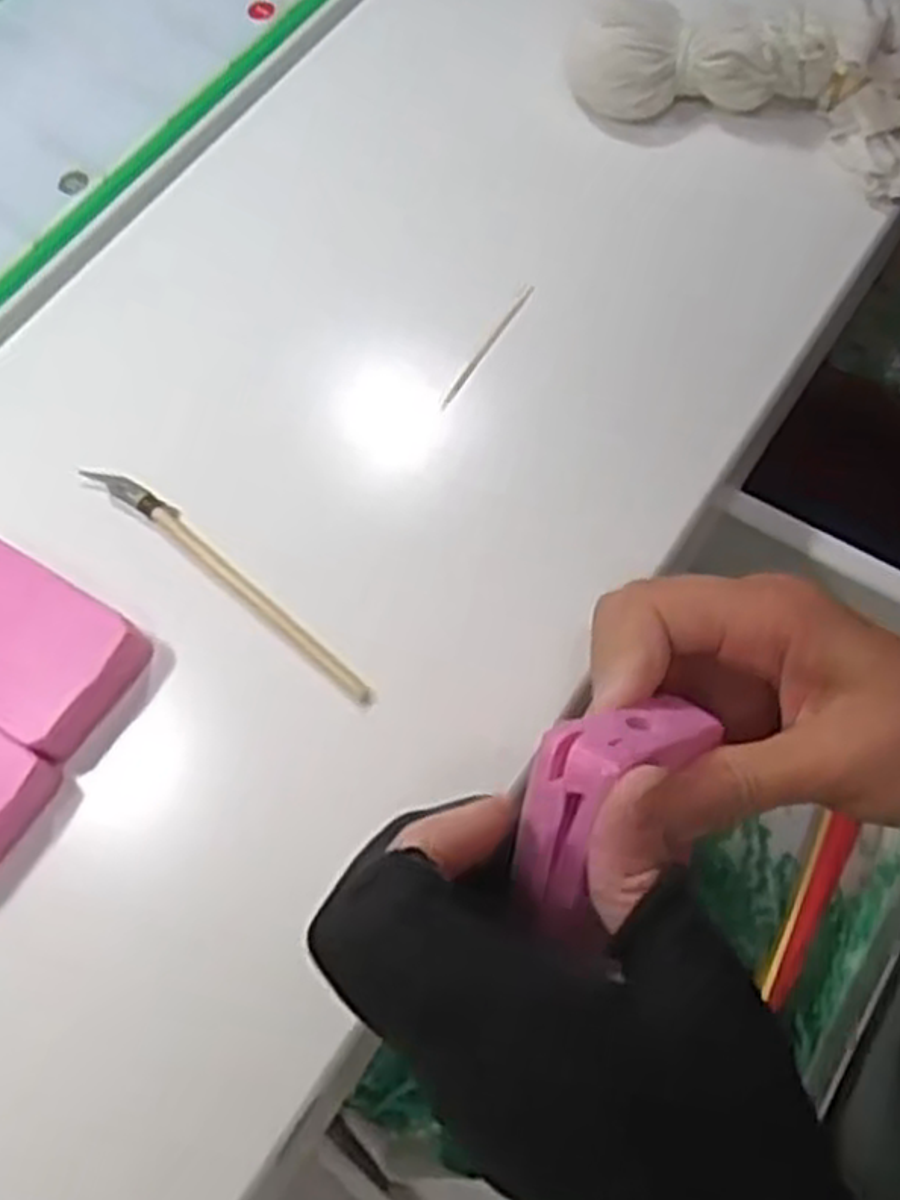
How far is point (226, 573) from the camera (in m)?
0.356
